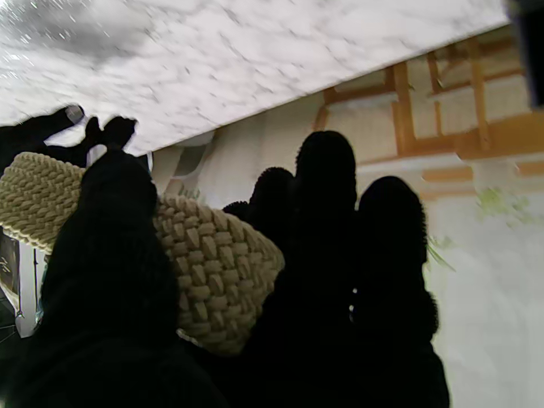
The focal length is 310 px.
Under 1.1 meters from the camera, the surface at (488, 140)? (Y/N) Y.
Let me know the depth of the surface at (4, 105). ~0.530 meters.
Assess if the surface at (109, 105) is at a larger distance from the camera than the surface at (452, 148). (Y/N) Y.
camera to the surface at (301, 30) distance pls ~0.365 meters.
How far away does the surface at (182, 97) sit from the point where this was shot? ~0.536 meters.
